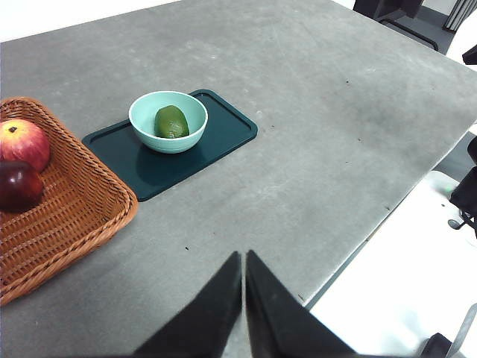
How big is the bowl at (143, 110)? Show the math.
Real size: about 11.7 cm
Endpoints: (131, 122), (206, 122)
Apparent size = 206 - 131 = 75 px
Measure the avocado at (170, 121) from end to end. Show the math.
Real size: about 5.0 cm
Endpoints: (155, 121), (186, 121)
Apparent size = 186 - 155 = 31 px
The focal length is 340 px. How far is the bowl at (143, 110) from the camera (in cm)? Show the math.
Distance = focal length * real size / apparent size = 340 * 11.7 / 75 = 53.0 cm
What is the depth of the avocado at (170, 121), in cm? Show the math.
Distance = focal length * real size / apparent size = 340 * 5.0 / 31 = 54.8 cm
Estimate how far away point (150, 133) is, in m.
0.560
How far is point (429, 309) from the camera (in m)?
0.434
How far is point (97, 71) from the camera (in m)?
0.687
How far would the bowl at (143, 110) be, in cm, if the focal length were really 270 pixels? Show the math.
Distance = focal length * real size / apparent size = 270 * 11.7 / 75 = 42.1 cm
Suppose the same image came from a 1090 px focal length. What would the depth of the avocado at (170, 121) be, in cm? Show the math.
Distance = focal length * real size / apparent size = 1090 * 5.0 / 31 = 175.8 cm
